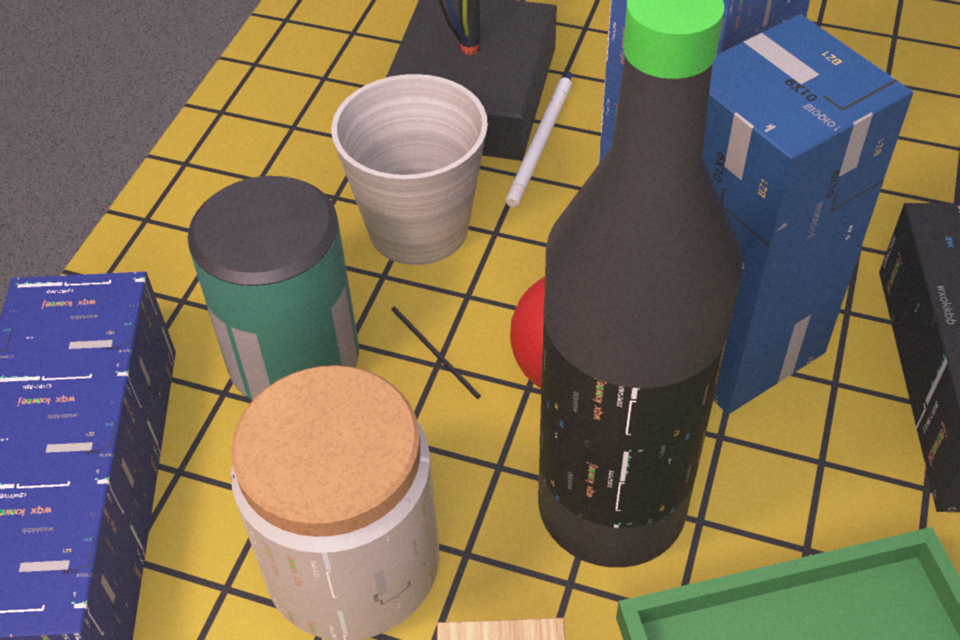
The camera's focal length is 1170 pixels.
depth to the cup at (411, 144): 713 millimeters
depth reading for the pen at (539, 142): 756 millimeters
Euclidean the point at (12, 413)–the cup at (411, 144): 283 millimeters
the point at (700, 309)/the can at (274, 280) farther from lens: the can at (274, 280)
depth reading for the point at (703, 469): 608 millimeters
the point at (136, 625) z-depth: 561 millimeters
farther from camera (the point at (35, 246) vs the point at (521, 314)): the point at (35, 246)
